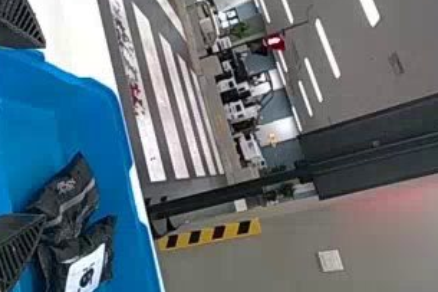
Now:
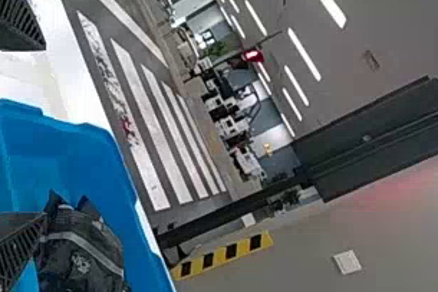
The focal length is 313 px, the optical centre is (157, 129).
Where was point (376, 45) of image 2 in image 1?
[406, 50]
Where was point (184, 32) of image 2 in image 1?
[208, 7]
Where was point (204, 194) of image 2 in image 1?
[201, 173]
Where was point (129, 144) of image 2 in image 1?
[135, 112]
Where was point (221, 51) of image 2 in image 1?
[243, 32]
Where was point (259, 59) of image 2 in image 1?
[280, 47]
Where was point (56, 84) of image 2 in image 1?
[66, 34]
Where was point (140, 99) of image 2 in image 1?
[152, 69]
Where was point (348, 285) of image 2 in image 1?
[326, 283]
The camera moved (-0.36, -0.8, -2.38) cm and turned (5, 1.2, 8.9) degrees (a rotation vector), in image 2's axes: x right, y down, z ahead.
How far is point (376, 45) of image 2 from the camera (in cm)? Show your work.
Match in image 1: (406, 50)
Lens distortion: small
Without the rotation = (406, 50) rotated by (-5, -1.2, -8.9) degrees = (378, 44)
Shift in x = 378 - 376 = 2 px, too small to triangulate
Depth ≈ 359.4 cm
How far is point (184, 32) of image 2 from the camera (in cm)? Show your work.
Match in image 1: (208, 7)
Lens distortion: small
Without the rotation = (208, 7) rotated by (-5, -1.2, -8.9) degrees = (183, 32)
Shift in x = 183 - 184 = -1 px, too small to triangulate
Depth ≈ 825.1 cm
